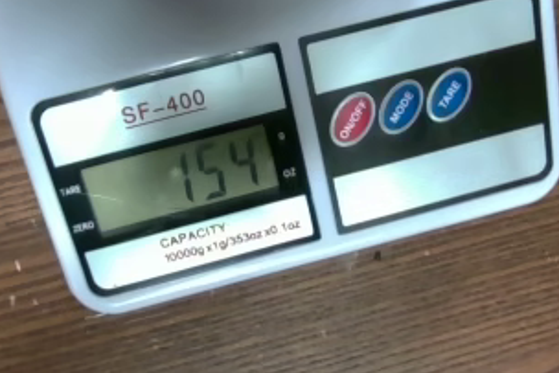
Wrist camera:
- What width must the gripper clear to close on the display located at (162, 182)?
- Approx. 1.8 cm
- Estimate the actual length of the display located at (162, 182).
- Approx. 5.1 cm
